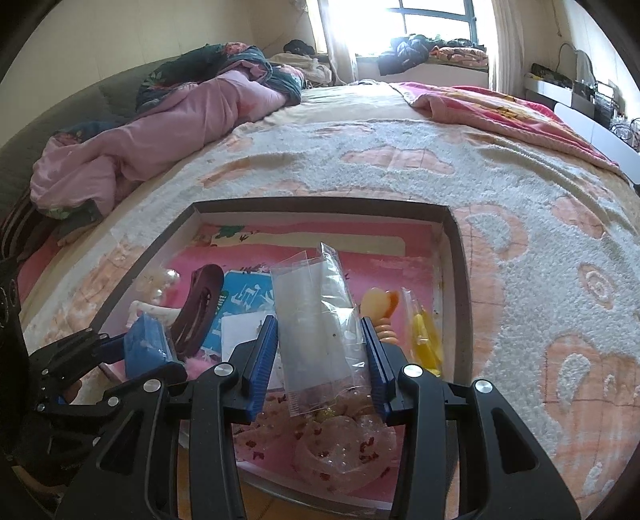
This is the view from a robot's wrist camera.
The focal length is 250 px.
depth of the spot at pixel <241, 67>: 74.8cm
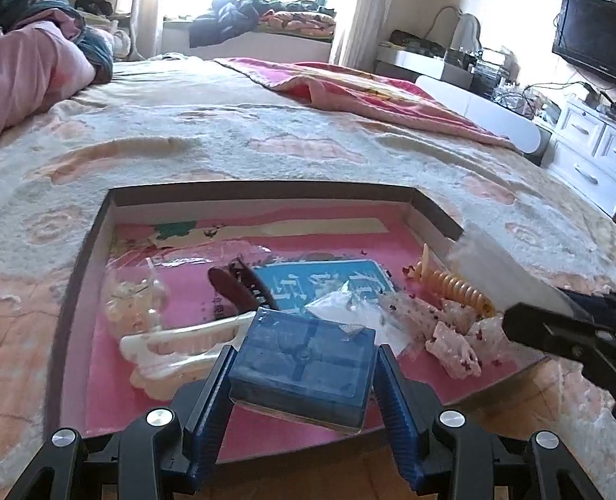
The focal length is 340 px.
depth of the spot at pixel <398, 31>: 251.1cm
